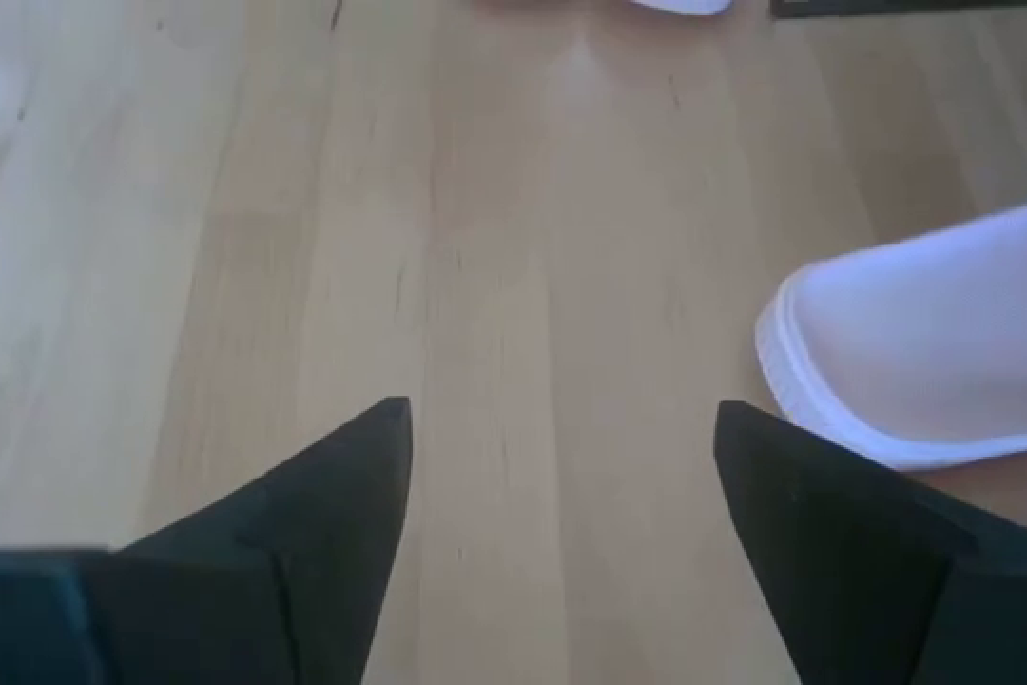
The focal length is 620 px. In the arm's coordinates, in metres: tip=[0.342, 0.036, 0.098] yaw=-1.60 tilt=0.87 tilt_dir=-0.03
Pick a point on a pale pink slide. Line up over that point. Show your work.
Pale pink slide: pixel (936, 333)
Going straight down, the gripper lands at: (532, 557)
Offset right in the picture ≈ 0.143 m
Offset up in the picture ≈ 0.071 m
Picture right, in the arm's axes = (cos(yaw), sin(yaw)) = (cos(-1.60), sin(-1.60)) = (-0.029, -1.000)
Picture up, in the arm's axes = (-sin(yaw), cos(yaw)) = (1.000, -0.029)
Move = offset right * picture right + offset up * picture up = 0.143 * (-0.029, -1.000) + 0.071 * (1.000, -0.029) = (0.067, -0.145) m
Goal = tip + move = (0.342, 0.036) + (0.067, -0.145) = (0.409, -0.109) m
Length of the move = sqrt(0.067^2 + (-0.145)^2) = 0.160 m
Lined up before the move (within 0.02 m)? 0.160 >= 0.02, so no
